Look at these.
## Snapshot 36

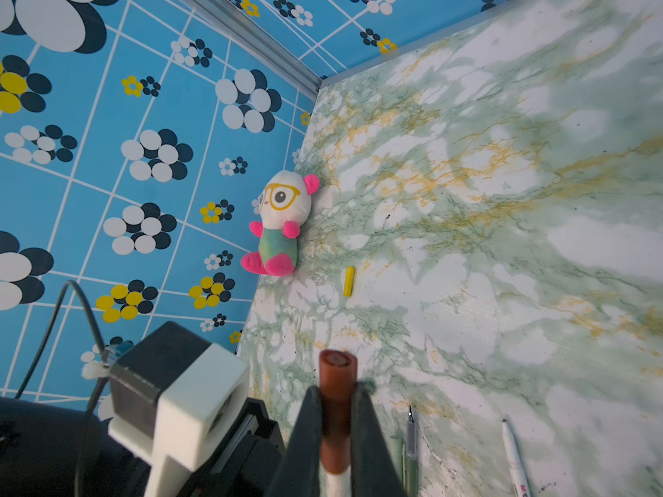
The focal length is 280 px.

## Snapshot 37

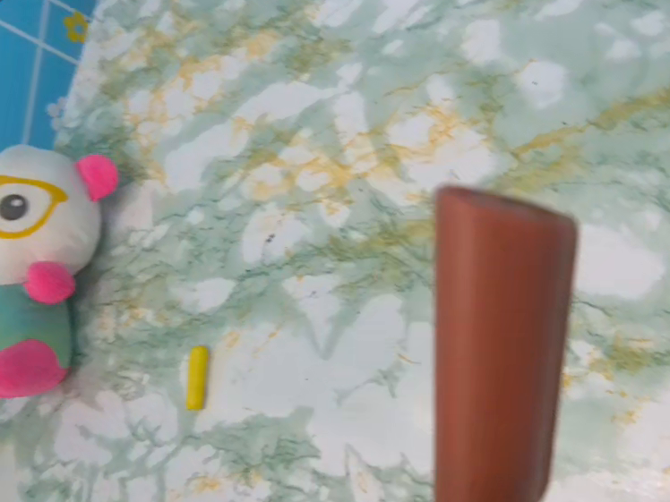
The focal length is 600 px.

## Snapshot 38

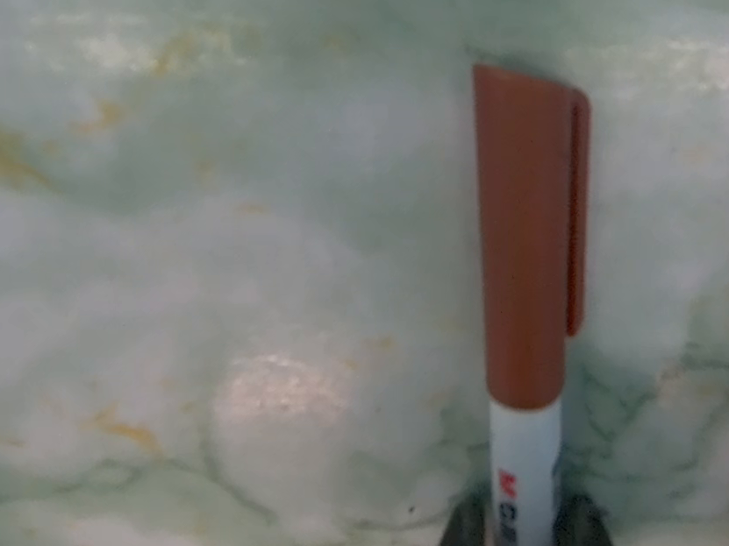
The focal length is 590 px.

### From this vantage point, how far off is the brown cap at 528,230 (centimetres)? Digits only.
6.7

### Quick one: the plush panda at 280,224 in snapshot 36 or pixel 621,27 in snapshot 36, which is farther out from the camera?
plush panda at 280,224 in snapshot 36

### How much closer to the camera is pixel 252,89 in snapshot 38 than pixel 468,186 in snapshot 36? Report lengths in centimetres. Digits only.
23.0

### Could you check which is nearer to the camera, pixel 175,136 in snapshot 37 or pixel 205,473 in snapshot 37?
pixel 205,473 in snapshot 37

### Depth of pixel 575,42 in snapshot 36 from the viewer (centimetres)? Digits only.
26.0

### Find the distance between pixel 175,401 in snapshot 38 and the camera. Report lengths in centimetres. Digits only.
10.1

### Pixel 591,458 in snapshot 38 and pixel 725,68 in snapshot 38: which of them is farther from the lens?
pixel 591,458 in snapshot 38

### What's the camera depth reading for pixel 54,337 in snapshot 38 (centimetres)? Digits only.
10.0

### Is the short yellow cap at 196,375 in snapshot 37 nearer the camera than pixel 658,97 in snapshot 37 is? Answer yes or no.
no

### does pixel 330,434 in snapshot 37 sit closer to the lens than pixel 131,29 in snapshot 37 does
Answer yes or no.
yes

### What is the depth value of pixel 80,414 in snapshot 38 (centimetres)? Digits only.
10.5

